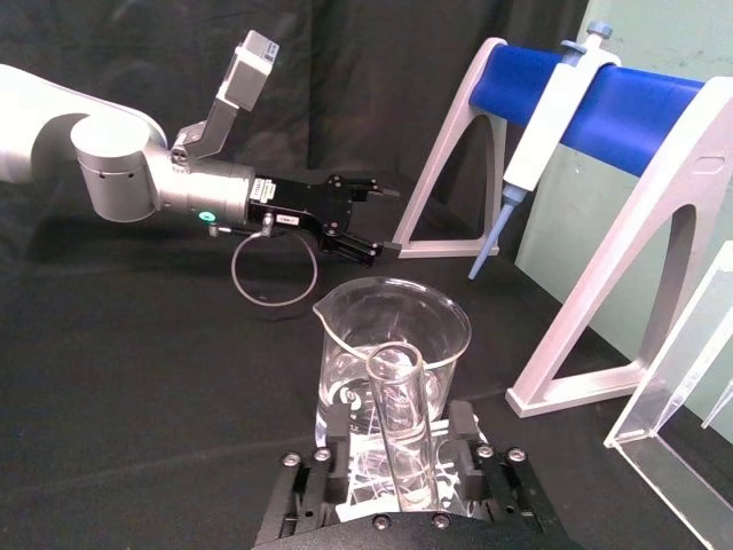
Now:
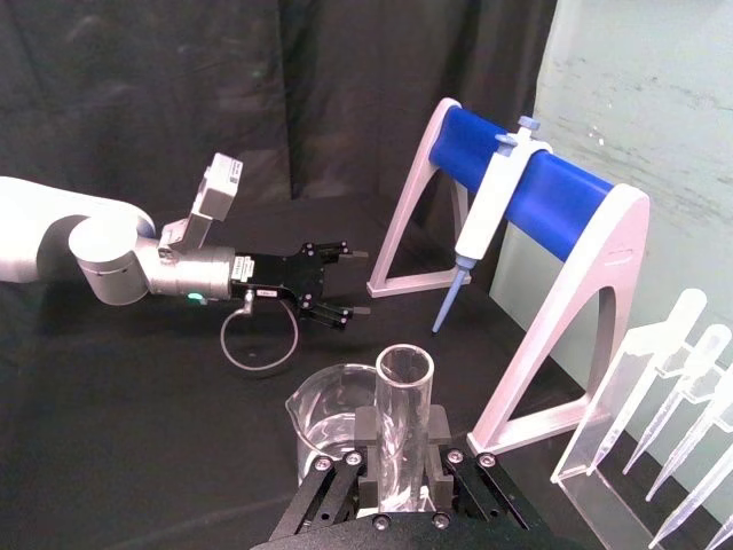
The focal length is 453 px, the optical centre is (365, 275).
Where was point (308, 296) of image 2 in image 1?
[334, 224]
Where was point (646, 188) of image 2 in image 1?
hidden
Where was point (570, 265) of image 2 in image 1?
[653, 170]
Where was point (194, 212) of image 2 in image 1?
[218, 97]
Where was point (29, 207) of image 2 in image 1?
[28, 102]
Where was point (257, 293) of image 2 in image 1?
[276, 219]
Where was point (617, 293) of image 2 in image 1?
[699, 217]
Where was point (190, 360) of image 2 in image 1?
[194, 298]
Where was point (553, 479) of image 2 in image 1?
[608, 443]
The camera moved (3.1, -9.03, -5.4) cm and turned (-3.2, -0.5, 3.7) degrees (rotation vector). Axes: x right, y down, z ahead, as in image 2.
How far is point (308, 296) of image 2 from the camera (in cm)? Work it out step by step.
Match in image 1: (334, 224)
Lens distortion: small
Corrected for the turn = (334, 224) rotated by (3.2, 0.5, -3.7) degrees = (334, 200)
Shift in y = 200 - 296 = -96 px
Pixels from centre = 200 - 275 = -75 px
Depth = (focal length * move down - pixels from centre * move ahead) / shift = (453 * (-9.03) - (-75) * (-5.4)) / (-96) = (-4090.59 - 405) / (-96) = -4495.59 / (-96) = 46.8 cm
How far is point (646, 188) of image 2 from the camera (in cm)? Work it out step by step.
Match in image 1: hidden, so can't triangulate
Depth by eye ~ 71.8 cm
